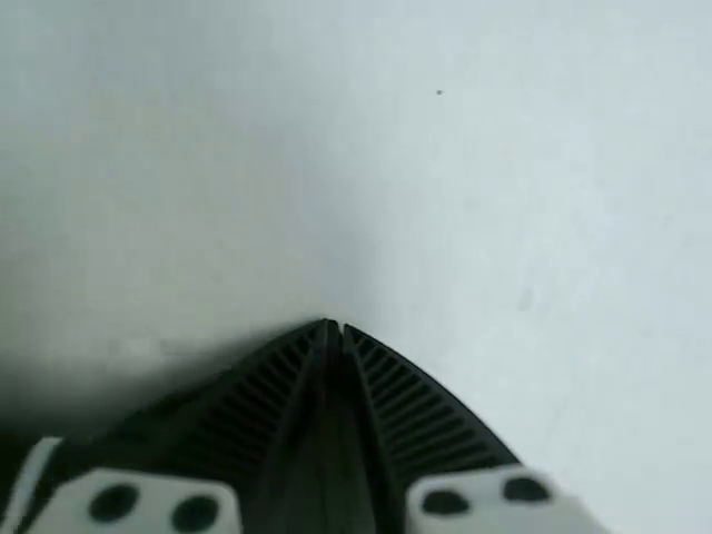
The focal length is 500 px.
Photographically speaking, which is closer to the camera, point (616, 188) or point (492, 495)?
point (492, 495)

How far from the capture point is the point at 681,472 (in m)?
0.138

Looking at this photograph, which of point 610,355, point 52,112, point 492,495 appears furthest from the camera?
point 610,355

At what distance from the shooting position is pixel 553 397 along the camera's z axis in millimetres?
129

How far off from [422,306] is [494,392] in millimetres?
30

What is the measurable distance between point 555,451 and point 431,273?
0.196 ft

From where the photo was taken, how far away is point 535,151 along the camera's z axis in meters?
0.115

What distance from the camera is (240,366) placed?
10.9 cm

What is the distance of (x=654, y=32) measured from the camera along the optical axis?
4.39 inches

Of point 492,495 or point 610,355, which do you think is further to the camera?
point 610,355

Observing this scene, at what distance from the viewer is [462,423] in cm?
9.4

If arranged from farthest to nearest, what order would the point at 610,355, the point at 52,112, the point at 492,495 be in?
the point at 610,355 > the point at 52,112 > the point at 492,495

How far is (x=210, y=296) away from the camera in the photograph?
0.385ft

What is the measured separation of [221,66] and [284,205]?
0.105ft

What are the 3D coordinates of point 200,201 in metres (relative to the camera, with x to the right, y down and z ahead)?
(-0.037, -0.015, 0.113)

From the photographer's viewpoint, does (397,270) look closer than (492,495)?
No

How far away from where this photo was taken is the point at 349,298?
0.120 metres

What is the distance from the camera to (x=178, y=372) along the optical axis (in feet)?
0.396

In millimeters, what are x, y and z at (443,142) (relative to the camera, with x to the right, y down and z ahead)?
(17, -28, 114)

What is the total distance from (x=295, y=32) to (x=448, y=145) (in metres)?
0.041

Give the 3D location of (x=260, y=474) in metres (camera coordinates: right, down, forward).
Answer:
(-0.018, 0.034, 0.083)

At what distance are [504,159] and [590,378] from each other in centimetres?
6.1

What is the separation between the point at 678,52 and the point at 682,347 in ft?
0.236
